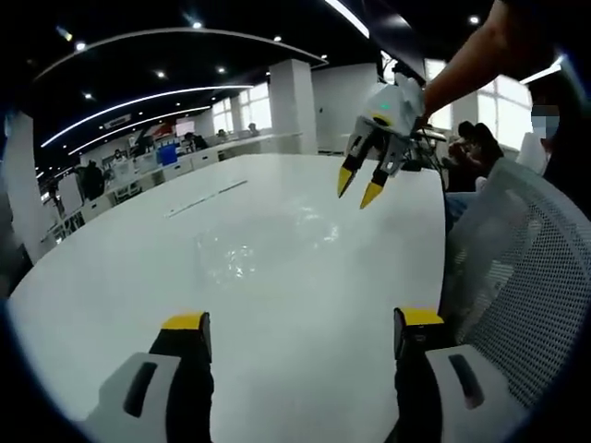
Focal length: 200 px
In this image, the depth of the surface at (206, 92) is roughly 188.7 inches.
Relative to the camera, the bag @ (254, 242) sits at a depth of 12.4 inches.
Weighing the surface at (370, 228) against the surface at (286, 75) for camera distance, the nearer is the surface at (370, 228).
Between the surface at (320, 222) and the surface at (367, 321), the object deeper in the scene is the surface at (320, 222).
